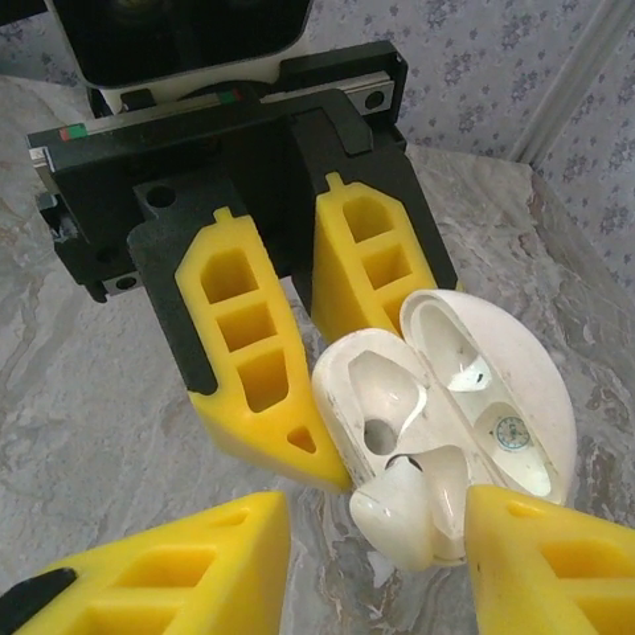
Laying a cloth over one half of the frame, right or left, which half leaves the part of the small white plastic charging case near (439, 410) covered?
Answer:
right
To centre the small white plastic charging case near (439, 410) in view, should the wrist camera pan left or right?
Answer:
right
